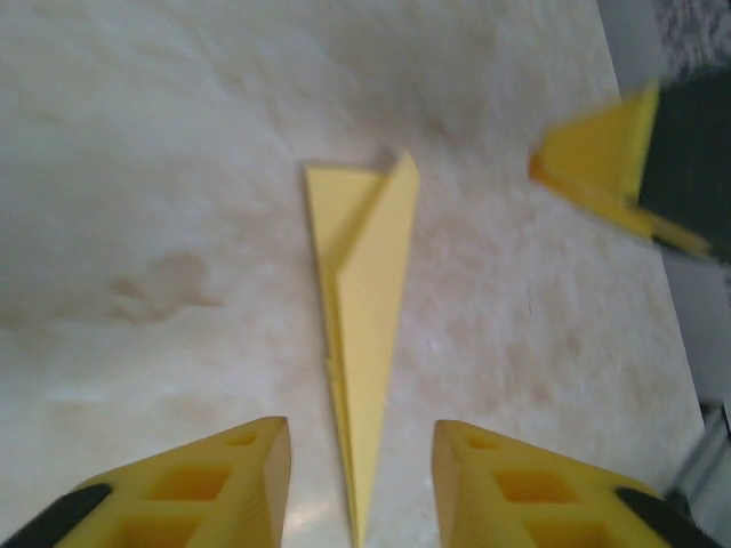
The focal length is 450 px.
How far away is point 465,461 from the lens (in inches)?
2.84

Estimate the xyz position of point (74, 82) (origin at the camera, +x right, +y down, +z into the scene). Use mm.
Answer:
(-112, -77, 176)

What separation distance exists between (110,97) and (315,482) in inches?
7.54

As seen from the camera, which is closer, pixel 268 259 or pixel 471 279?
pixel 268 259

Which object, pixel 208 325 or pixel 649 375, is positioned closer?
pixel 208 325

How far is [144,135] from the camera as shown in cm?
18.9

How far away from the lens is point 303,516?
204mm

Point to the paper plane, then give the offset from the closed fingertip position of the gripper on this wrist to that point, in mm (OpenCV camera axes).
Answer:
(368, 308), offset (4, -18, 136)

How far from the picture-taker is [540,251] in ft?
1.229

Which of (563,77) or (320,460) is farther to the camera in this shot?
(563,77)

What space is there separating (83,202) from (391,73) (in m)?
0.206

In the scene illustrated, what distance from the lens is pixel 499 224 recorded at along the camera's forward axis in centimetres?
34.3

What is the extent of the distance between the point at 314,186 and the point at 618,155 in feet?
0.465

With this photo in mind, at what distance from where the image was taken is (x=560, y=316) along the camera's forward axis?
1.231 feet

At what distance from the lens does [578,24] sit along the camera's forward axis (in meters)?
0.515

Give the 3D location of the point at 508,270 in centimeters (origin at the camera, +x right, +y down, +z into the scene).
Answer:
(11.4, -0.6, 34.0)

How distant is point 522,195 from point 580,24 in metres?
0.300

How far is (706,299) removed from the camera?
0.587m
